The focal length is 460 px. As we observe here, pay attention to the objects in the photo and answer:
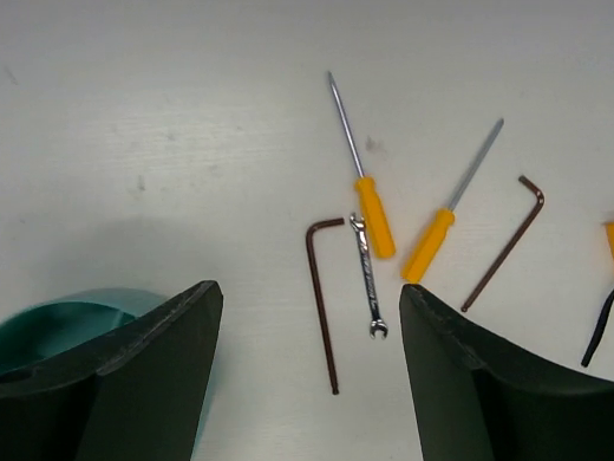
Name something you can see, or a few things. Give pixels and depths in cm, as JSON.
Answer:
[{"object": "small silver wrench", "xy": [367, 273], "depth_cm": 38.4}, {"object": "dark hex key", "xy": [320, 303], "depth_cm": 38.1}]

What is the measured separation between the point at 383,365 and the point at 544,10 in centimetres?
33.9

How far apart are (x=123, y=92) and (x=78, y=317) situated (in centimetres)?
17.8

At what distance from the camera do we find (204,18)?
1.245 ft

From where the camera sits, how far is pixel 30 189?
371 mm

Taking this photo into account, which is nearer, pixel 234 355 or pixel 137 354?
pixel 137 354

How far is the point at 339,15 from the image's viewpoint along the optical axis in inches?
15.15

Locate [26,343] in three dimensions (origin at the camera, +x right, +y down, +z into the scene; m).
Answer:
(-0.196, 0.079, 0.327)

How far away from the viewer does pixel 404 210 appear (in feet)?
1.268

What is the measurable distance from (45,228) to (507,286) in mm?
384

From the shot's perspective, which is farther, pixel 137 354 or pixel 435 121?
pixel 435 121

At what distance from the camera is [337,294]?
0.383 meters

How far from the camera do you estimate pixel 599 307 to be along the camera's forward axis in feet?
1.296

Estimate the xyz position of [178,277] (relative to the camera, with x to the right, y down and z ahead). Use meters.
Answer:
(-0.103, 0.038, 0.377)

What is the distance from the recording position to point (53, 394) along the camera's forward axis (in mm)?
62

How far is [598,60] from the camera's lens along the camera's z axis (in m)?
0.396

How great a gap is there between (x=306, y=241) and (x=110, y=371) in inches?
11.99
